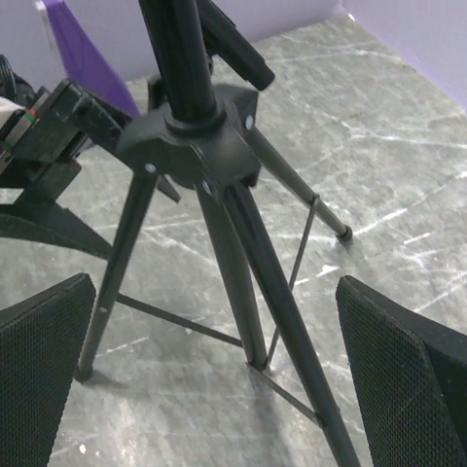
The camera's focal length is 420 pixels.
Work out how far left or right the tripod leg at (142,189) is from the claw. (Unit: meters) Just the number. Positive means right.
-0.038
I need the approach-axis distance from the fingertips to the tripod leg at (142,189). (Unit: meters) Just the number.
0.073
